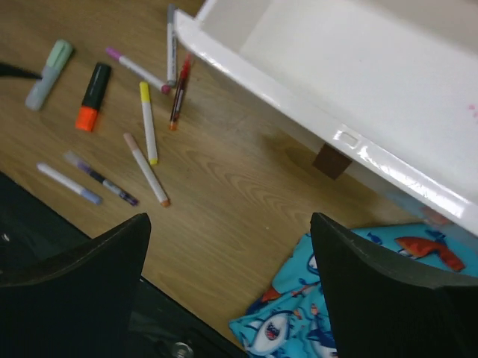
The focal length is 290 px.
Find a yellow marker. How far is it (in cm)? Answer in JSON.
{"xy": [143, 86], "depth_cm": 42.6}
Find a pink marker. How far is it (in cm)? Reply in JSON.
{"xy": [122, 59], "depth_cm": 43.3}
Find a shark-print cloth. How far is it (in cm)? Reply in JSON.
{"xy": [286, 324], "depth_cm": 34.3}
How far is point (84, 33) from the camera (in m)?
0.463
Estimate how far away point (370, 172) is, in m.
0.165
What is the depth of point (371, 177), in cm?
17.3
